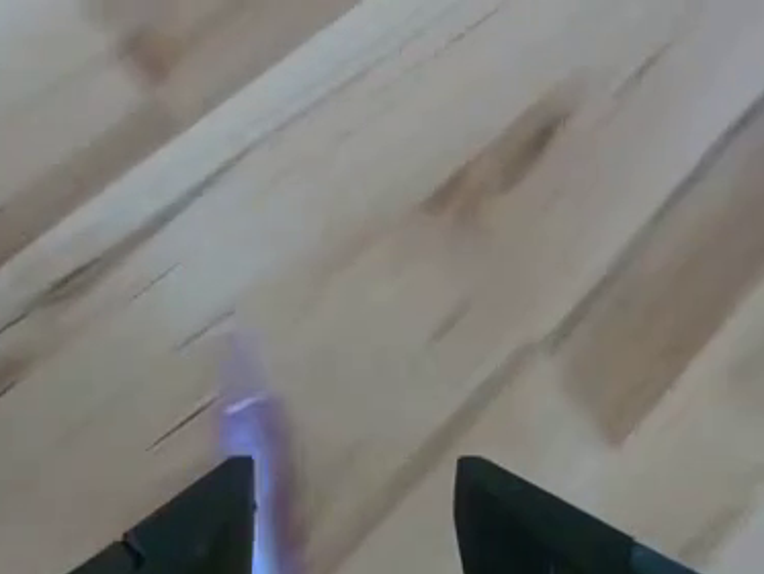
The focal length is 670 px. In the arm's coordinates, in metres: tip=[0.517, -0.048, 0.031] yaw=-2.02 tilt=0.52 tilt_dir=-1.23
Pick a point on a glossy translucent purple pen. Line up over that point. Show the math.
Glossy translucent purple pen: at (252, 437)
Where the gripper would land: (286, 465)
Error right in the picture ≈ -0.008 m
Error up in the picture ≈ 0.006 m
Picture right, in the arm's axes = (cos(yaw), sin(yaw)) = (cos(-2.02), sin(-2.02)) = (-0.434, -0.901)
Picture up, in the arm's axes = (-sin(yaw), cos(yaw)) = (0.901, -0.434)
Move = error right × picture right + error up × picture up = -0.008 × (-0.434, -0.901) + 0.006 × (0.901, -0.434) = (0.009, 0.005) m
Target = tip + move = (0.517, -0.048) + (0.009, 0.005) = (0.526, -0.043) m
Distance to move = √(0.009² + 0.005²) = 0.010 m
Lined up before the move (within 0.02 m)? 0.010 < 0.02, so yes
